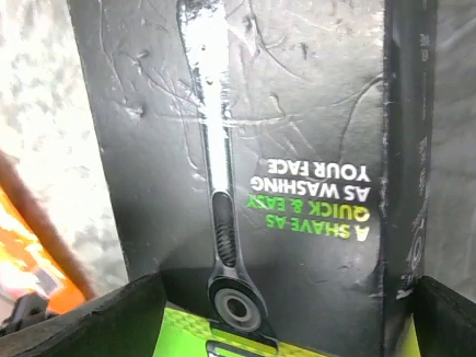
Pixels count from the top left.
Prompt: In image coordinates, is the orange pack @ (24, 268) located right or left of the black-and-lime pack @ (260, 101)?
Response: left

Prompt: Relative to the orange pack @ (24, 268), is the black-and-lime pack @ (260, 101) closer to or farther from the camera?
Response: closer

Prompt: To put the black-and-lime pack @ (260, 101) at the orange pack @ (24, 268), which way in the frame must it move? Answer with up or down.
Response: down

